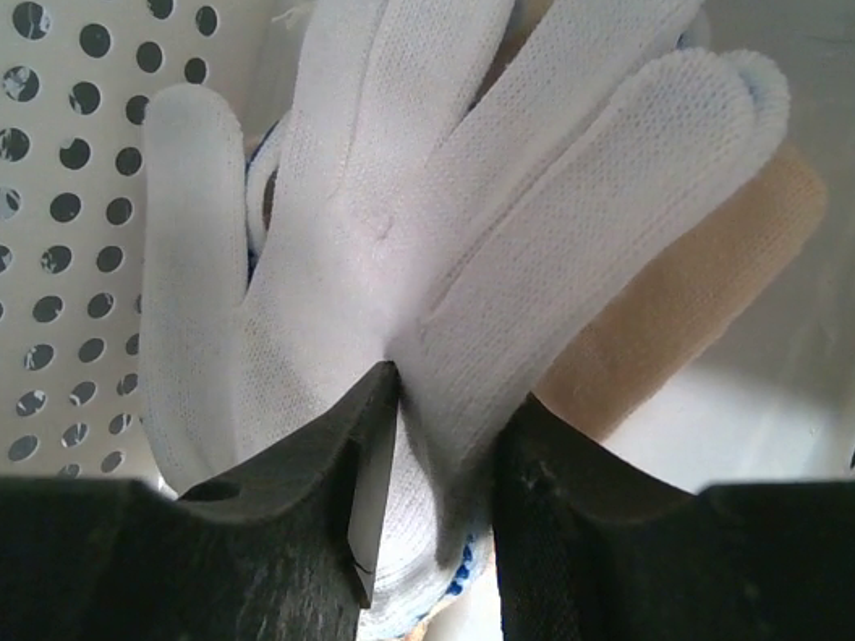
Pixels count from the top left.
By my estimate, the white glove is 0.128 m from the camera.
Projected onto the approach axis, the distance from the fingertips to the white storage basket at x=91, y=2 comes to 0.076 m.
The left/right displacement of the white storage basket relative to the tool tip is 0.089 m left.
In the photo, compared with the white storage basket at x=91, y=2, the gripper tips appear lower.
